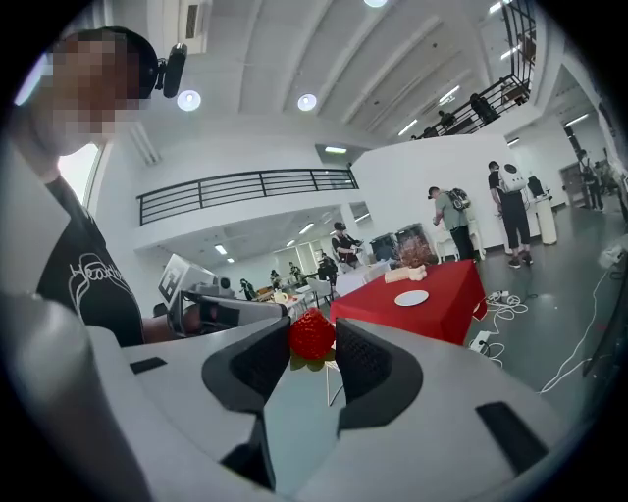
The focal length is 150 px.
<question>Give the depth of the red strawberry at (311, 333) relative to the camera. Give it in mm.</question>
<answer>102 mm</answer>
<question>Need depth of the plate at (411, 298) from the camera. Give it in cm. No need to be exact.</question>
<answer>59 cm</answer>
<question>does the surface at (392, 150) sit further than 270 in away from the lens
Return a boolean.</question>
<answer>false</answer>
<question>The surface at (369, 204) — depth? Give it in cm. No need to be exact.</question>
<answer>431 cm</answer>
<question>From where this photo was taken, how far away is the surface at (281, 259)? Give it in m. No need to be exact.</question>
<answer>6.09 m</answer>
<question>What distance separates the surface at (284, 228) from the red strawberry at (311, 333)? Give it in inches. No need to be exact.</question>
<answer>191 in</answer>
